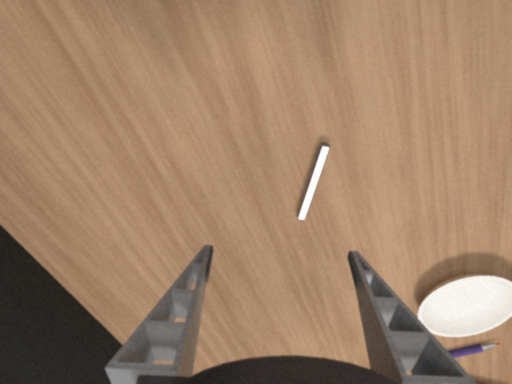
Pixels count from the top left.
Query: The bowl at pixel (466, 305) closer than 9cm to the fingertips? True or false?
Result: False
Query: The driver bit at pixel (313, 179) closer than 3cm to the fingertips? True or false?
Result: False
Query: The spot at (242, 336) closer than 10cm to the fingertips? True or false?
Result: False
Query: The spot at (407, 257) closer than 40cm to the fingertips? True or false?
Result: True
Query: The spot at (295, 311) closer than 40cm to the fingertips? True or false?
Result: True
